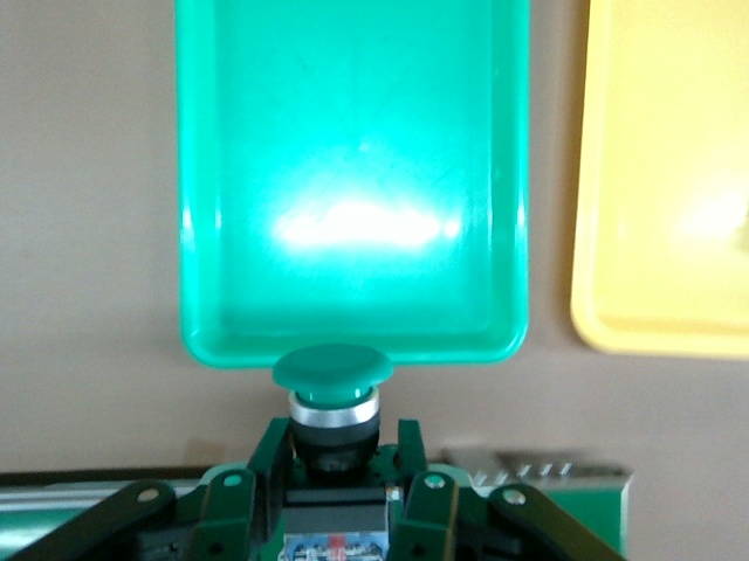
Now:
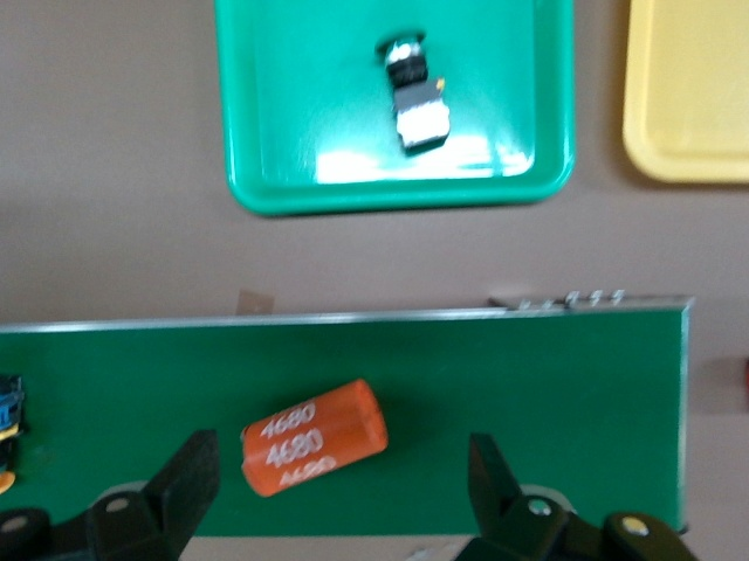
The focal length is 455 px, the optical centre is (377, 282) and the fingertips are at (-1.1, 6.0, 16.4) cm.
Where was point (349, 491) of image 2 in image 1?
out of view
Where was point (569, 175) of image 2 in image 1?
[521, 343]
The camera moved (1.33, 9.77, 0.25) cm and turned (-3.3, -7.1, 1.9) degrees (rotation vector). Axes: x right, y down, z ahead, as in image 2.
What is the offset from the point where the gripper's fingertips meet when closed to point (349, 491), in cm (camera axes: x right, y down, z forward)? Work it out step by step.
Same point in image 1: out of view, so can't triangulate
Estimated depth ~ 30.2 cm
Right of the camera = (x - centre x) * depth / focal length = (349 - 377) * 30.2 / 455 = -1.9 cm
Down from the camera = (y - centre y) * depth / focal length = (491 - 282) * 30.2 / 455 = 13.9 cm
From the fingertips = (right, down, depth) - fingertips = (-1.9, 13.9, 30.2) - (-1.1, 6.0, 16.4) = (-0.8, 7.9, 13.8) cm
If I closed now, would that point be between the fingertips? no
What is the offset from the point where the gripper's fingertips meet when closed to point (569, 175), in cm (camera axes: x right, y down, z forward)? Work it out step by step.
Same point in image 1: (521, 343)
Lens distortion: small
Without the rotation = (521, 343) rotated by (3.3, 7.1, -1.9) degrees = (586, 313)
Shift in y = 313 - 175 = 138 px
Pixels from centre = 313 - 282 = 31 px
Depth = (focal length * move down - pixels from centre * move ahead) / shift = (455 * 9.77 - 31 * 0.25) / 138 = (4445.35 - 7.75) / 138 = 4437.6 / 138 = 32.2 cm
Right of the camera = (x - centre x) * depth / focal length = (569 - 377) * 32.2 / 455 = 13.6 cm
Down from the camera = (y - centre y) * depth / focal length = (175 - 282) * 32.2 / 455 = -7.6 cm
From the fingertips = (right, down, depth) - fingertips = (13.6, -7.6, 32.2) - (-1.1, 6.0, 16.4) = (14.7, -13.6, 15.8) cm
If I closed now, would that point be between the fingertips? no
